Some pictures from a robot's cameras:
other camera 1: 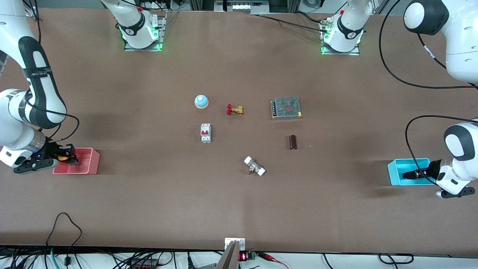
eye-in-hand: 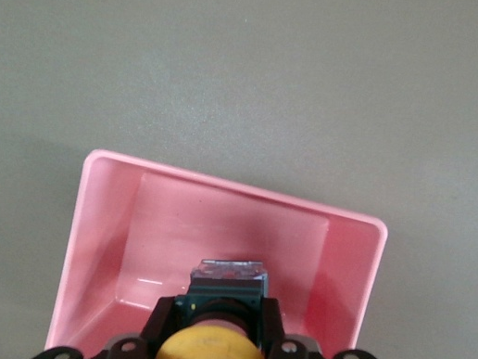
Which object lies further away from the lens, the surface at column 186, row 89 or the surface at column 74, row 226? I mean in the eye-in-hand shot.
the surface at column 186, row 89
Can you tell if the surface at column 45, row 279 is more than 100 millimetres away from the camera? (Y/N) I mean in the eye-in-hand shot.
Y
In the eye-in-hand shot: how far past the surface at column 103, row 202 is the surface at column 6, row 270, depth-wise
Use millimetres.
roughly 53 millimetres
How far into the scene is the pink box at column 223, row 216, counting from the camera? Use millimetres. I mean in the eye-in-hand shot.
roughly 235 millimetres
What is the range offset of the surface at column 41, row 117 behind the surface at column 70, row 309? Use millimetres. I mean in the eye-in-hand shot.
roughly 57 millimetres
